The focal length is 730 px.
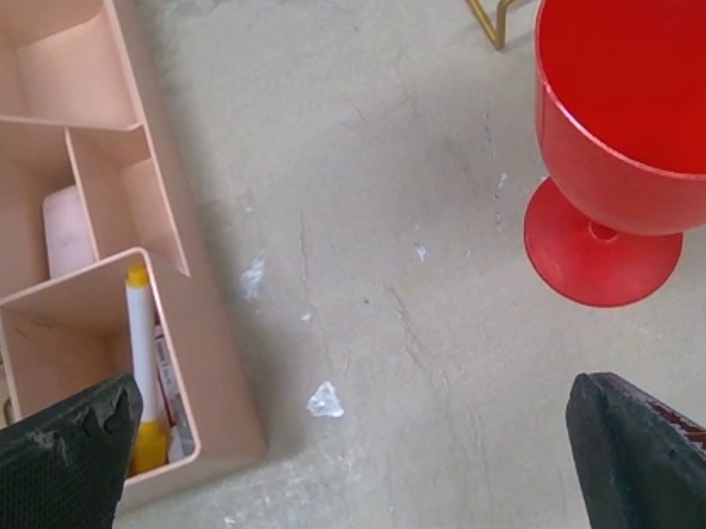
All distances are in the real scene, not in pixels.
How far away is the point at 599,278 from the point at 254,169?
0.596ft

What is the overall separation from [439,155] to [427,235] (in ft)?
0.14

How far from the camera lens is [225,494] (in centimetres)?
34.3

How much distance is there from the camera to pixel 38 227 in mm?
340

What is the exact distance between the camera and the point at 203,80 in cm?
40.2

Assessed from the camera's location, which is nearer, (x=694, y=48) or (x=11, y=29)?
(x=694, y=48)

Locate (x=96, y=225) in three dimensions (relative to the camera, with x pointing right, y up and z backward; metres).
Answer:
(-0.110, 0.017, -0.324)

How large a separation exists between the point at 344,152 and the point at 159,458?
17.1 cm

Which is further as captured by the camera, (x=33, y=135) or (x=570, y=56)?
(x=33, y=135)

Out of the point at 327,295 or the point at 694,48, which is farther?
the point at 327,295

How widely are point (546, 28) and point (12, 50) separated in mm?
297

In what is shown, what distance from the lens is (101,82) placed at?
380mm

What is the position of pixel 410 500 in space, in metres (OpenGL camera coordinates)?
(0.027, -0.107, -0.329)

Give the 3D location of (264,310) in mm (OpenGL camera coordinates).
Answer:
(-43, -23, -363)

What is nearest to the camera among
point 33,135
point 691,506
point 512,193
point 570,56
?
point 691,506

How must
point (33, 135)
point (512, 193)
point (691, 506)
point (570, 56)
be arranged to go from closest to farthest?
1. point (691, 506)
2. point (570, 56)
3. point (33, 135)
4. point (512, 193)

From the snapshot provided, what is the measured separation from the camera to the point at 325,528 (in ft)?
1.09

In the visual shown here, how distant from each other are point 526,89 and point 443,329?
0.13 meters

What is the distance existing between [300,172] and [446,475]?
16.6cm

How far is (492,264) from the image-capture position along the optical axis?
1.147 ft

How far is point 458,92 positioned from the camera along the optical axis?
37.5 cm

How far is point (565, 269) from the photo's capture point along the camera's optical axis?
33.8cm

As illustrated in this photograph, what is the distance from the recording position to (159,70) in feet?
1.34
